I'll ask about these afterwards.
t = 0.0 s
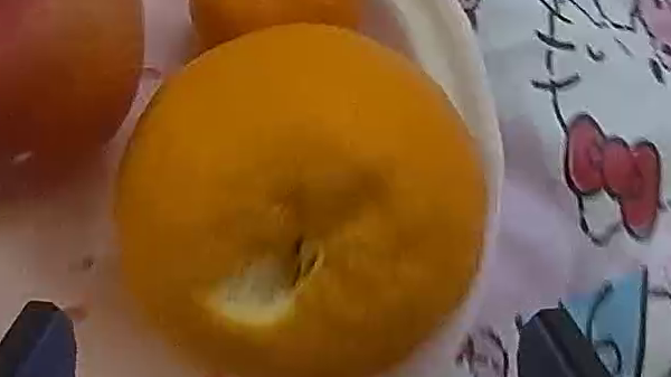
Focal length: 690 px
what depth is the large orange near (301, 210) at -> Approx. 12.4 cm
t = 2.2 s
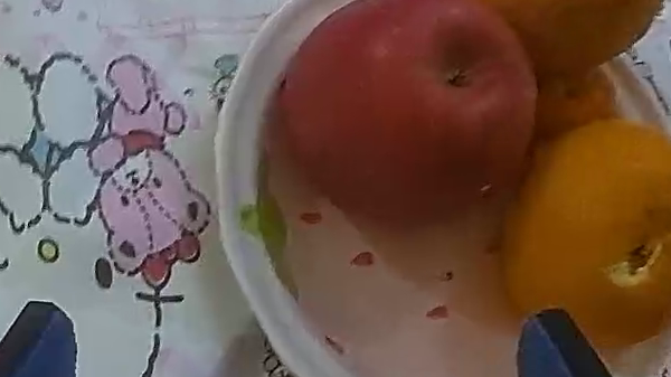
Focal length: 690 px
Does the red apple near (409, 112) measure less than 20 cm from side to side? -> Yes
